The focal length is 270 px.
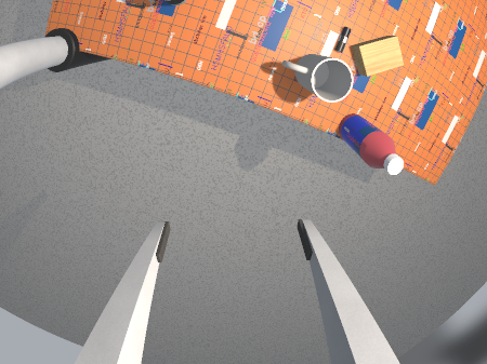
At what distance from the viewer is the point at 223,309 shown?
236.1 cm

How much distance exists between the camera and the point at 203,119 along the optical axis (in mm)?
1440

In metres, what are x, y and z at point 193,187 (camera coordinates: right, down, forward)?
(-0.318, 0.035, 1.659)

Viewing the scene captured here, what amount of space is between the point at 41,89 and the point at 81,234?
1168mm

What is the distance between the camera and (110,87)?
1.306 meters

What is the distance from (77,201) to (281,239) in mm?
1541

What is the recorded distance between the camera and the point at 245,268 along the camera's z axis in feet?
6.748

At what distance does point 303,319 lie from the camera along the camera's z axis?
2.534 m

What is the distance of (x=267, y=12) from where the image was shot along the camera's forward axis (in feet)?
1.296

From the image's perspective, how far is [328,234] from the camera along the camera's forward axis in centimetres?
191.5

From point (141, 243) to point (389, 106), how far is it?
189.0 cm

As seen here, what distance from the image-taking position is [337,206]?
1.785 metres

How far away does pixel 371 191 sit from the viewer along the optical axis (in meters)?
1.737

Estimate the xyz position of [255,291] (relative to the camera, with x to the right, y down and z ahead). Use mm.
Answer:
(116, 968, 2220)

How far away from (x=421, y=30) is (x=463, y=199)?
224.0 cm

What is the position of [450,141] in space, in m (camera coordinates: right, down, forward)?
(0.527, -0.099, 0.530)

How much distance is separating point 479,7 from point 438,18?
6.57 inches
